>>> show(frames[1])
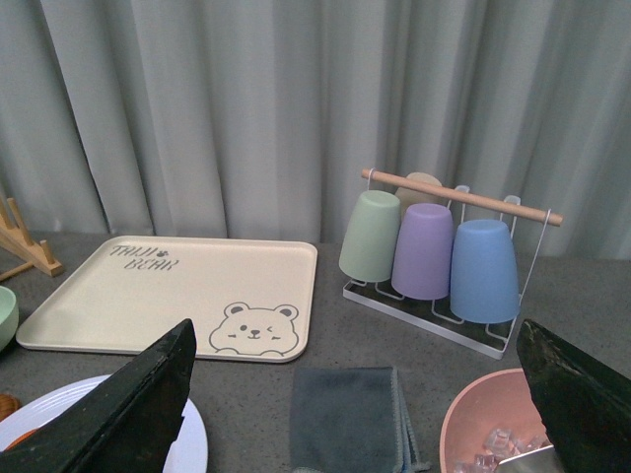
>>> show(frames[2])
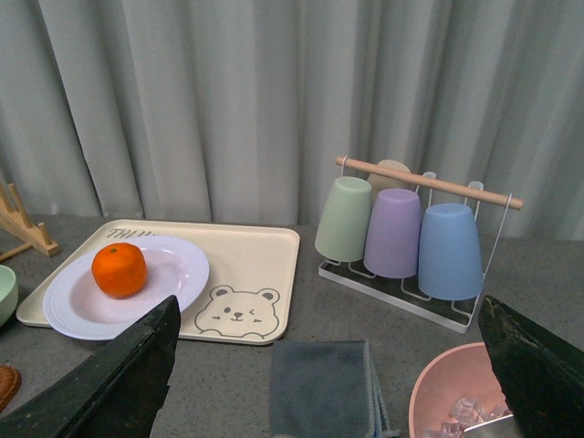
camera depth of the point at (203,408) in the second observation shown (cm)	38.8
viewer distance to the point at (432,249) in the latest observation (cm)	44.9
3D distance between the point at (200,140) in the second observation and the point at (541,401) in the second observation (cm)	65.2
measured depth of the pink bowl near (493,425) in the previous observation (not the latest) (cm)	36.0
